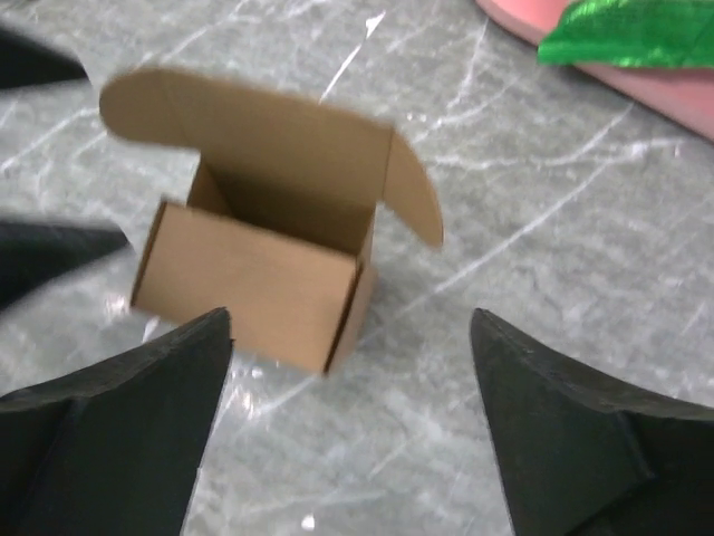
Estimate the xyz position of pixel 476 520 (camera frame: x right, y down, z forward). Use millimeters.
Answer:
(75, 171, 291)

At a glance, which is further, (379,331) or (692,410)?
(379,331)

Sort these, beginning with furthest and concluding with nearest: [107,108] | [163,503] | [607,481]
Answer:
[107,108]
[163,503]
[607,481]

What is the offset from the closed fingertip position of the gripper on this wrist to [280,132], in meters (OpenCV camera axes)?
(-0.035, -0.081, 0.057)

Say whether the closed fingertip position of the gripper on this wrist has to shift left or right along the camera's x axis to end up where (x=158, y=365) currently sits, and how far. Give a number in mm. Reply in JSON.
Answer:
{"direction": "left", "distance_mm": 41}

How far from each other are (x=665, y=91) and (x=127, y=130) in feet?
1.169

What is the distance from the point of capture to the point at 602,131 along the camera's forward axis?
13.35 inches

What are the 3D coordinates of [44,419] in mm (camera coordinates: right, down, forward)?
(-47, 23, 64)

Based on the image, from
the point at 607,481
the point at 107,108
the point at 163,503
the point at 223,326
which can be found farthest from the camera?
the point at 107,108

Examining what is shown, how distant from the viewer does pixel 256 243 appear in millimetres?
224

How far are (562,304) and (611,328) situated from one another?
0.125ft

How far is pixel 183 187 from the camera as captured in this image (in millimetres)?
343

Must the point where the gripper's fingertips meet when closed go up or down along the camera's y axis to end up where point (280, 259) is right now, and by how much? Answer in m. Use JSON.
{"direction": "up", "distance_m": 0.022}

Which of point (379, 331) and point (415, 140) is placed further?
point (415, 140)

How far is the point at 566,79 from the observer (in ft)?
1.142

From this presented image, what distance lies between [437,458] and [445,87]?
0.280 m

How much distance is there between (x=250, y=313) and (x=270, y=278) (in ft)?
0.066

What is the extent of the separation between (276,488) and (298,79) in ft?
1.017

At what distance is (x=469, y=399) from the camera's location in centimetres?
30.6

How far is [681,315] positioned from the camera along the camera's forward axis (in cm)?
31.1

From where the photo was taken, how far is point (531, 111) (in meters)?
0.344

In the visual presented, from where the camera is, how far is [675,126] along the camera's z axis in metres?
0.337

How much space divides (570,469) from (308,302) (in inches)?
6.21

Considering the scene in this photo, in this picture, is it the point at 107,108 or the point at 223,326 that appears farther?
the point at 107,108

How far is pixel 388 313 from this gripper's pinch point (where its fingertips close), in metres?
0.172

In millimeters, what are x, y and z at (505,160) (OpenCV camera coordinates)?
(108, -81, 337)

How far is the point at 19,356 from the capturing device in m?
0.324
